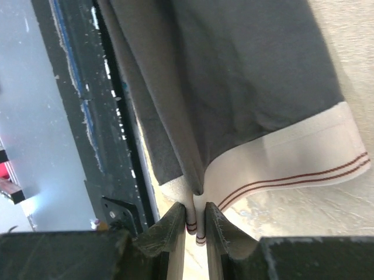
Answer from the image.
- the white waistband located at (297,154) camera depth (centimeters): 14.4
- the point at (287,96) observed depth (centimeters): 13.7
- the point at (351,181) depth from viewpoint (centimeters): 13.8
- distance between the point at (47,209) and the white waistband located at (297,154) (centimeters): 57.5
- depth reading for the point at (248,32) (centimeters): 14.1
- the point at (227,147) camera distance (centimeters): 16.7
